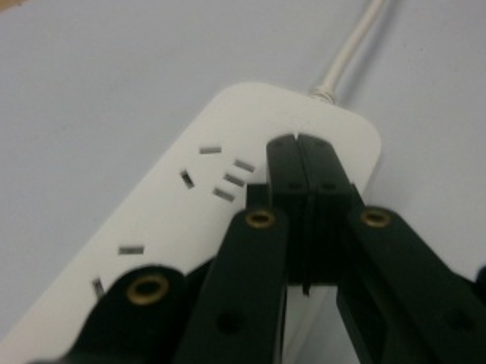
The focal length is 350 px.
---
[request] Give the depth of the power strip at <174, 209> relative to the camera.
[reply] 4.5 inches
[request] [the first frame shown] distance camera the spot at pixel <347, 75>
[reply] 7.2 inches
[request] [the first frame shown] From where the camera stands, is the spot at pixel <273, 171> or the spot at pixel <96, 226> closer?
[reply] the spot at pixel <273, 171>
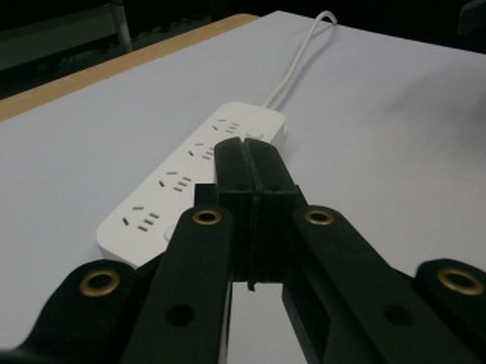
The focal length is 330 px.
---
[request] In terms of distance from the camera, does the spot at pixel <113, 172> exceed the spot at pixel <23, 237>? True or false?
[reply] true
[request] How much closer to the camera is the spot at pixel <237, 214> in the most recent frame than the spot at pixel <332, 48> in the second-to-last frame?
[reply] 4.3 inches
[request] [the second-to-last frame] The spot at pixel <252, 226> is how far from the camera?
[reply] 2.9 inches
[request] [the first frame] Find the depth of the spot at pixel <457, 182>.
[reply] 5.4 inches
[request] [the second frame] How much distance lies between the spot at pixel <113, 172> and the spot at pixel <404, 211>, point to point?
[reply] 10.2 inches
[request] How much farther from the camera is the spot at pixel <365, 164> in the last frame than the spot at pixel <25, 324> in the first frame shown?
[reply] 8.7 inches
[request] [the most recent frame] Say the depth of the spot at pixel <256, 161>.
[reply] 3.9 inches
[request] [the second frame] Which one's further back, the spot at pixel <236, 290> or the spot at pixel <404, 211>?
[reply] the spot at pixel <404, 211>
